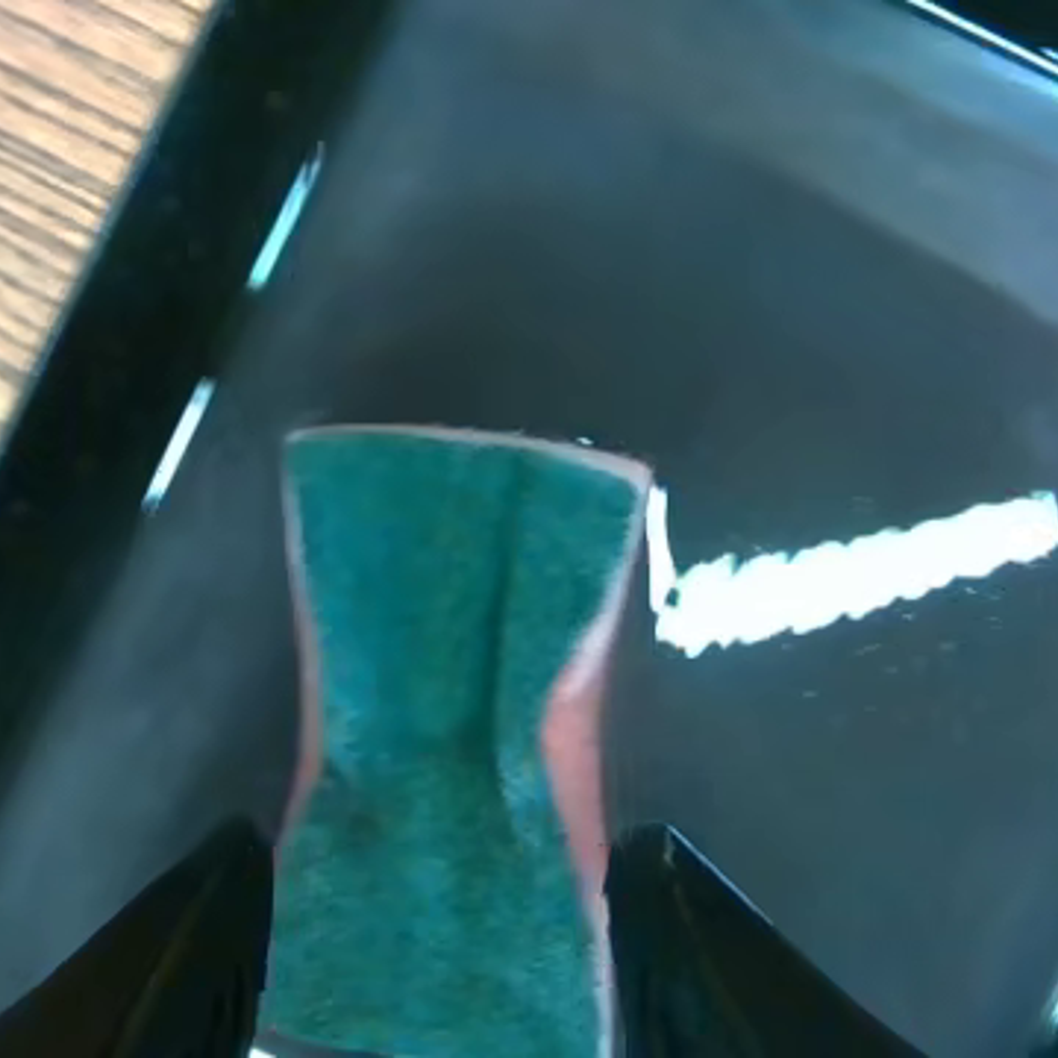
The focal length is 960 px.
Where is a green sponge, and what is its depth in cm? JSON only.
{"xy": [462, 530], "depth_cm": 13.2}
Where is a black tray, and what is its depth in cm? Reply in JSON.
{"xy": [756, 239], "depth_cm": 15.5}
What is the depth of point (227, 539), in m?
0.165
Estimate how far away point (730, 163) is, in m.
0.156
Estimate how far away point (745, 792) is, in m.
0.156
